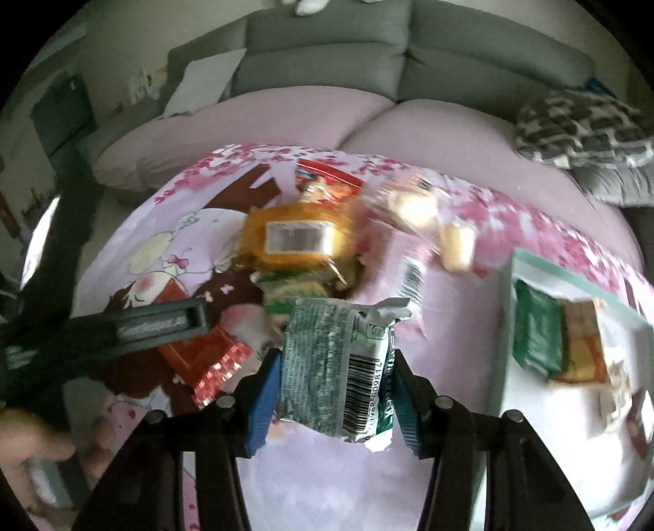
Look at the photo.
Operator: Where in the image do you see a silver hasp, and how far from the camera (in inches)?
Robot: I don't see any silver hasp in this image.
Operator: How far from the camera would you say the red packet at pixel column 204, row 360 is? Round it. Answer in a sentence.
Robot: The red packet at pixel column 204, row 360 is at a depth of 7 in.
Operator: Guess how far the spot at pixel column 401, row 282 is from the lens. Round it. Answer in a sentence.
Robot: The picture puts the spot at pixel column 401, row 282 at a depth of 7 in.
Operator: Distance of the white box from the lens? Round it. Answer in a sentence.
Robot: The picture puts the white box at a depth of 6 in.
